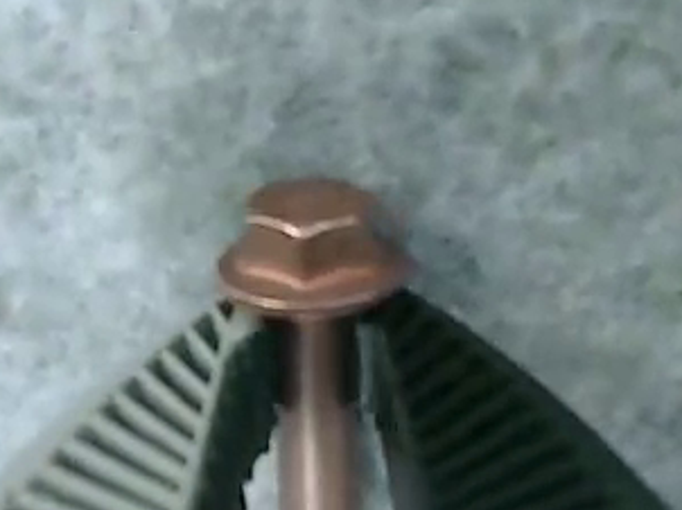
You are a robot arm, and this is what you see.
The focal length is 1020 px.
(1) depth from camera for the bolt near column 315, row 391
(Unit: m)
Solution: 0.117 m
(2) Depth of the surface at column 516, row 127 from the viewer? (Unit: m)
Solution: 0.118 m
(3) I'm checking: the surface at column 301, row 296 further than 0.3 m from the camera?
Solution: No
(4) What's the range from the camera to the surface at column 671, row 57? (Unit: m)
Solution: 0.115 m
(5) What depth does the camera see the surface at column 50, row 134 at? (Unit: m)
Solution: 0.120 m
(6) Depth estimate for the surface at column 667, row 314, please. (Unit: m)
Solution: 0.124 m
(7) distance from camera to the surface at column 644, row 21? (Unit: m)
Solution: 0.114 m
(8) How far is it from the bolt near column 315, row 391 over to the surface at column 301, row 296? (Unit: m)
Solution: 0.014 m
